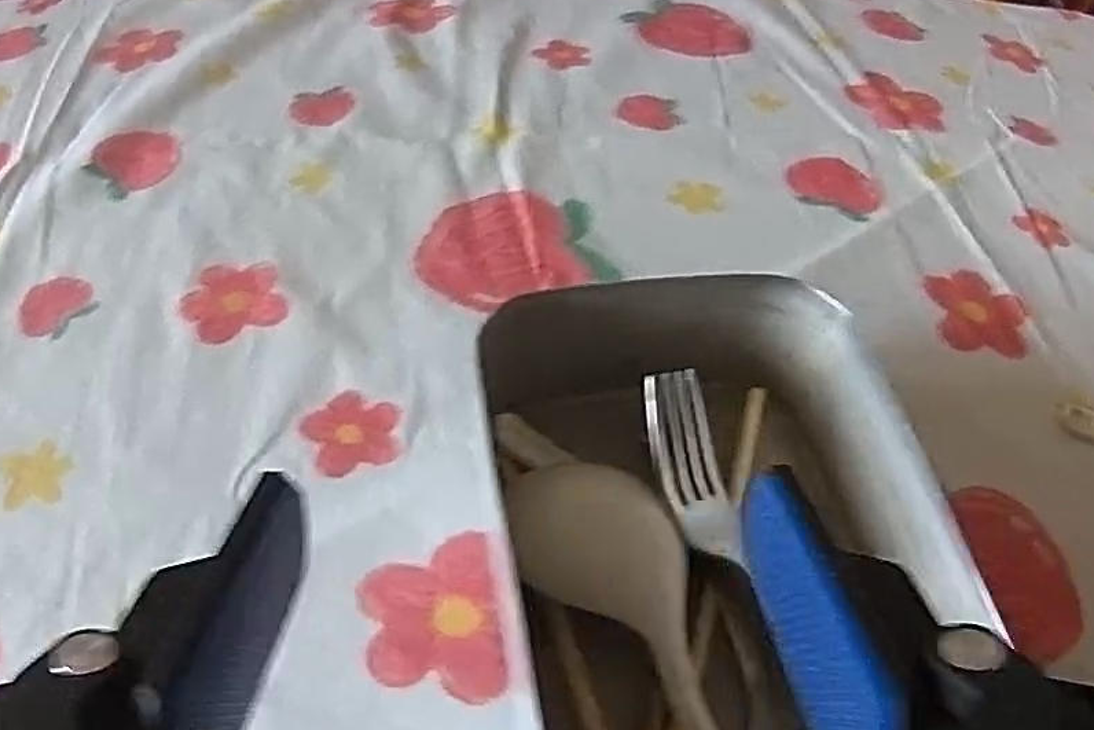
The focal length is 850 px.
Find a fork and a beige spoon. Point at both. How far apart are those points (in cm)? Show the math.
Fork: at (679, 429), depth ~ 24.3 cm
Beige spoon: at (595, 535), depth ~ 22.4 cm
Offset across the image ~ 3.7 cm
Depth offset = 24.3 - 22.4 = 1.9 cm
Straight-line distance = sqrt(offset across the image**2 + depth offset**2) = sqrt(3.7**2 + 1.9**2) = 4.2 cm
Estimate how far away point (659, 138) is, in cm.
42.4
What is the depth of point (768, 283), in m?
0.269
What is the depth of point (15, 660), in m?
0.203
